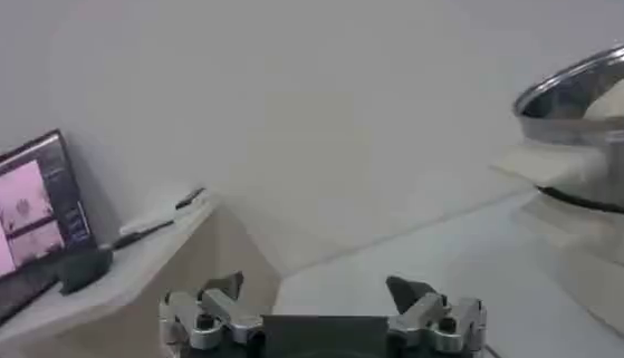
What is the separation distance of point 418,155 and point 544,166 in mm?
391

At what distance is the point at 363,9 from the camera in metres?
0.615

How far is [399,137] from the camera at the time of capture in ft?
2.195

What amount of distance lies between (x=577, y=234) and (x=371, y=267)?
0.391 metres

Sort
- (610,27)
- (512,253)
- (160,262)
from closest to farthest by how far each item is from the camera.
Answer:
(160,262), (512,253), (610,27)

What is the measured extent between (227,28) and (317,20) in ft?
0.518

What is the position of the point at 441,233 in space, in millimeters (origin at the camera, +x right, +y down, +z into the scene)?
(227, 97, 653)

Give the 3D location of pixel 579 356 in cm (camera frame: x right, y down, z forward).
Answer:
(25.1, 16.7, 34.9)

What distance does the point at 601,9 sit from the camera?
0.576m

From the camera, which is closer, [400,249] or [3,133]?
[400,249]

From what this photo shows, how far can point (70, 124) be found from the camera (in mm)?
715

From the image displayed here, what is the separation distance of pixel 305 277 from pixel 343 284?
0.107 metres

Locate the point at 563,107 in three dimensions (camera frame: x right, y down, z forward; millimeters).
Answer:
(274, -77, 412)

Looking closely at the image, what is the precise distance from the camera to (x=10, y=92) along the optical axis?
2.325 feet

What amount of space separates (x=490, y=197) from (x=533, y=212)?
1.160ft

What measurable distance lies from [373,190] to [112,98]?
529 mm

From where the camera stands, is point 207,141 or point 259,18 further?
point 207,141

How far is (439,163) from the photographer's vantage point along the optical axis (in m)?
0.675

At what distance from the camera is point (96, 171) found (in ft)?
2.420

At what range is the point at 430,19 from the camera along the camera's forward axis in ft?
1.999

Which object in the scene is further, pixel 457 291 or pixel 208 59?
pixel 208 59

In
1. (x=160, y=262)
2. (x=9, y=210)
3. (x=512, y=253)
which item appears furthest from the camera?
(x=9, y=210)

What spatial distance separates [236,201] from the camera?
28.75 inches
